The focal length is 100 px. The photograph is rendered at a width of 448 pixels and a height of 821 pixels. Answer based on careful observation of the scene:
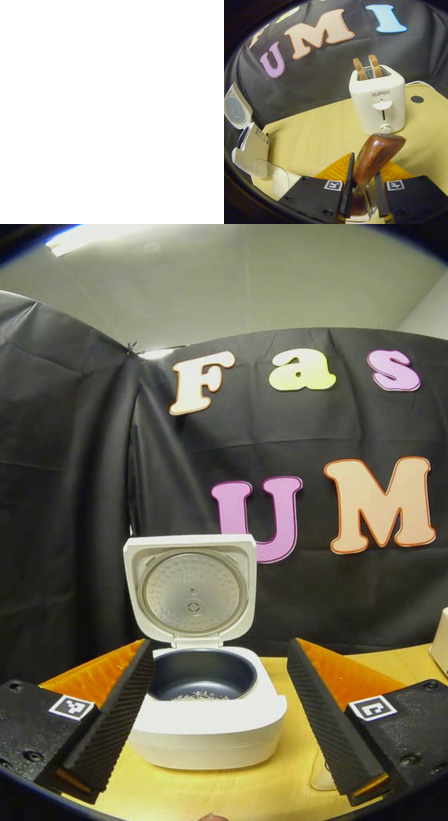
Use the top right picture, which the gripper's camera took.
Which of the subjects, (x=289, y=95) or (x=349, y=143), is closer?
(x=349, y=143)

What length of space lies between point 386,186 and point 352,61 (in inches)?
22.37

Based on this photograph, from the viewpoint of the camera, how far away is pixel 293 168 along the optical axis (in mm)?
288

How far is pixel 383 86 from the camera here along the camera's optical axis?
0.535 feet

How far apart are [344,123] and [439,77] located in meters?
0.640

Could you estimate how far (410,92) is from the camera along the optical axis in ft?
1.086

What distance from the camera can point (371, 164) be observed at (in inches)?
2.92

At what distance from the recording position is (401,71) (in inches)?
16.38

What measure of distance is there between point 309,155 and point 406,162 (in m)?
0.293

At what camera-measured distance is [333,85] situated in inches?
23.27

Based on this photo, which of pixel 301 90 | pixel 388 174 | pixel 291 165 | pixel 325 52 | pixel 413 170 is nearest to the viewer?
pixel 388 174

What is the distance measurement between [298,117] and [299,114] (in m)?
0.037

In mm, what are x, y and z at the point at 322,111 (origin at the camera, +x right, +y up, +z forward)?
(-69, 1, 504)

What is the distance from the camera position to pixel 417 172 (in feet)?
0.410

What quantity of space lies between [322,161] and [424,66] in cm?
69.8

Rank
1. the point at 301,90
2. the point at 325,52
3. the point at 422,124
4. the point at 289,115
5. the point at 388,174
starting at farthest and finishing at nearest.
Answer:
the point at 289,115 > the point at 301,90 > the point at 325,52 > the point at 422,124 > the point at 388,174

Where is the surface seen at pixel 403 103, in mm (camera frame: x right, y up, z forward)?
(141, 20, 179)

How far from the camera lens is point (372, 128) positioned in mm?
243

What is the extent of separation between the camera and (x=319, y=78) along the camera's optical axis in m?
0.578

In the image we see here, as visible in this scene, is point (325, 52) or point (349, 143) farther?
point (325, 52)

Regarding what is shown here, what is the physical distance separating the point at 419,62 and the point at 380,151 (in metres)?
0.593

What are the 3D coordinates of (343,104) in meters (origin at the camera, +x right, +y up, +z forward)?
(0.034, 0.037, 0.475)

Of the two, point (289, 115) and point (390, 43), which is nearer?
point (390, 43)
